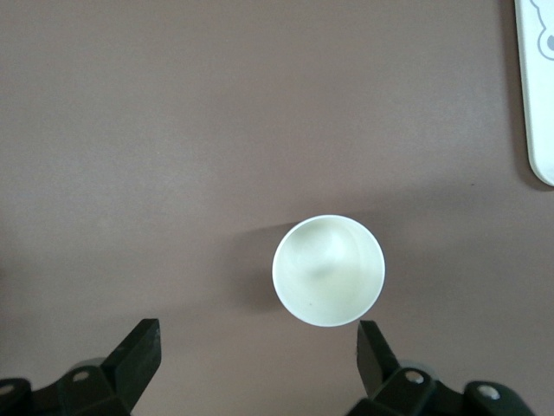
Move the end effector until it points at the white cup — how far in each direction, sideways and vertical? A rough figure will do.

Right: 2 inches / up: 0 inches.

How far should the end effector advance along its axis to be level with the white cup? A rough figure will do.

6 inches.

